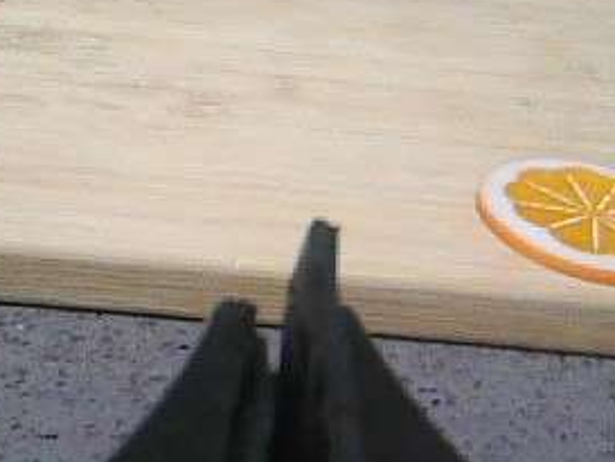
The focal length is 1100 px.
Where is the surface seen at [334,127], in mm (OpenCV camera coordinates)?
(8, -30, 319)

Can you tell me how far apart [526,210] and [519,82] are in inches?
3.75

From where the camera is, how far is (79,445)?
0.22 meters

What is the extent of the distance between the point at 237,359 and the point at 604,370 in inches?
6.70

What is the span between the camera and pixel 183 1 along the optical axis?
1.298 feet

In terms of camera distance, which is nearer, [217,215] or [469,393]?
[469,393]

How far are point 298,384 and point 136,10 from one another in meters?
0.29

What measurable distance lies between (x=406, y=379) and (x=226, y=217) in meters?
0.06

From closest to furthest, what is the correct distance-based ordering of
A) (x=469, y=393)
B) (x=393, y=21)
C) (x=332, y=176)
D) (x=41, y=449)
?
1. (x=41, y=449)
2. (x=469, y=393)
3. (x=332, y=176)
4. (x=393, y=21)

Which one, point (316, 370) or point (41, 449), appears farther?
point (41, 449)

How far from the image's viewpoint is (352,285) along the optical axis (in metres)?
0.26

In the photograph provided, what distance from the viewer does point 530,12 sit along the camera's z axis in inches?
16.70

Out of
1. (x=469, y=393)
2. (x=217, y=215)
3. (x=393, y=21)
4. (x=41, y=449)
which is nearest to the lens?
(x=41, y=449)

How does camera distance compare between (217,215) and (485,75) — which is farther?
(485,75)

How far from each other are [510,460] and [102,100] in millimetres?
157

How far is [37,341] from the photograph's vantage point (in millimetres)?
246

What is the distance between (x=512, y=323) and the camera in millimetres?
258

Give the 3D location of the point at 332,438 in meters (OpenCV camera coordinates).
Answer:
(0.002, 0.017, 0.093)

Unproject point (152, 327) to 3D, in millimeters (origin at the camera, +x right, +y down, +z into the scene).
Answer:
(-35, 22, 254)

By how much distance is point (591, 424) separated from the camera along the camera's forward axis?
243 millimetres

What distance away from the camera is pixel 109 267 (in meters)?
0.25

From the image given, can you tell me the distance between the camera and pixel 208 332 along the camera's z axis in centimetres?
11.5

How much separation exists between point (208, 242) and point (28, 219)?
4.2 cm
